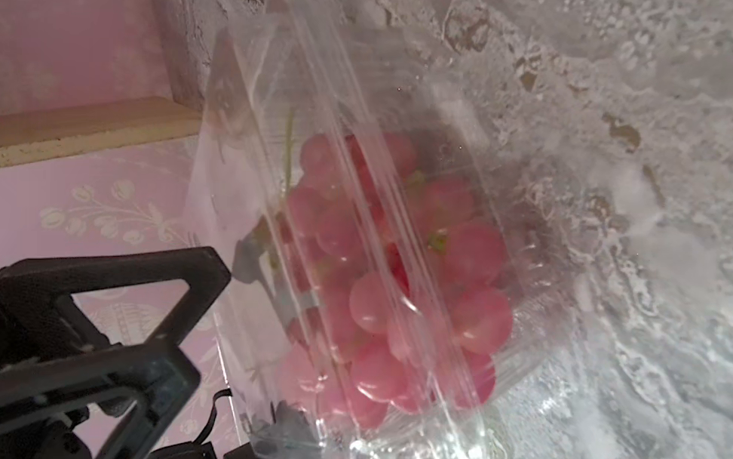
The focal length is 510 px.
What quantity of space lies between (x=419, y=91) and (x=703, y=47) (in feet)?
0.334

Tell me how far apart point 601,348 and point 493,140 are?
6.9 centimetres

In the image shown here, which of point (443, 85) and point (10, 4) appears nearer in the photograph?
point (443, 85)

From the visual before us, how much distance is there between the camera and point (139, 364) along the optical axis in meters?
0.130

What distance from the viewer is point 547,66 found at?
139 mm

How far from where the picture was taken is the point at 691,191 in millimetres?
112

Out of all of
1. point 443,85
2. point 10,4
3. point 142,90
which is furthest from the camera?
point 142,90

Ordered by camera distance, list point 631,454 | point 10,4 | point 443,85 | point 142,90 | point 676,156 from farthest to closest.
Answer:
point 142,90
point 10,4
point 443,85
point 631,454
point 676,156

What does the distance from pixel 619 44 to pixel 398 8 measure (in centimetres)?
9.2

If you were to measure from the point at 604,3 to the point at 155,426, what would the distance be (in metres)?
0.150

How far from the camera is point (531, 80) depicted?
0.477ft

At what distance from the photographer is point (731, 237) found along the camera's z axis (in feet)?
0.349

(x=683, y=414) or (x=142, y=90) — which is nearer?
(x=683, y=414)

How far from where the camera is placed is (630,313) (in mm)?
133

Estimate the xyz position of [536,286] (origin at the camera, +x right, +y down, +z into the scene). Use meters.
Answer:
(0.056, 0.017, 0.162)

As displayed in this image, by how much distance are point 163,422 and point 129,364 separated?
0.018 metres

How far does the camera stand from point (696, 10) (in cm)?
10.4

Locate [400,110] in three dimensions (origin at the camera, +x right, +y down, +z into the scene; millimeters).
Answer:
(14, -44, 205)

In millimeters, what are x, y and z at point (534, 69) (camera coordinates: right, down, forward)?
(48, -42, 144)

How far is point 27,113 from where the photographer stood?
1.804 ft

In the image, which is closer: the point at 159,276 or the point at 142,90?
the point at 159,276

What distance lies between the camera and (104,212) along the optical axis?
2.005ft

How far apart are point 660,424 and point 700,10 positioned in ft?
0.318
